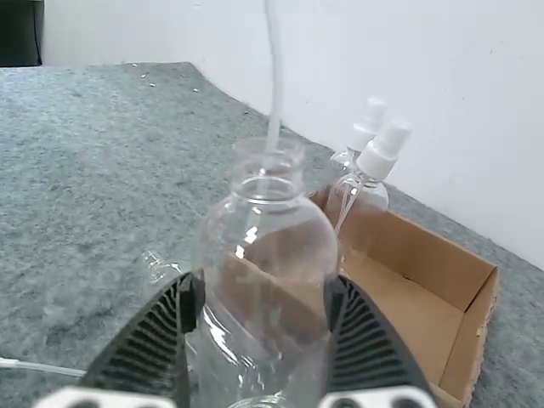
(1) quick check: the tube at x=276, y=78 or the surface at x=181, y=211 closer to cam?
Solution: surface at x=181, y=211
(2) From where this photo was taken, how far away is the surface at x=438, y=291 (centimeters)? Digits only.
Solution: 38.5
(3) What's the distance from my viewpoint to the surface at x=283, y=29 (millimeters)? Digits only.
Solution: 641
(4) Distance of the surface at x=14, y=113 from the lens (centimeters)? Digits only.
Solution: 48.7
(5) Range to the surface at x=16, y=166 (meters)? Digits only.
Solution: 0.398
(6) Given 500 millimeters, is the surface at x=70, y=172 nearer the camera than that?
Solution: Yes.
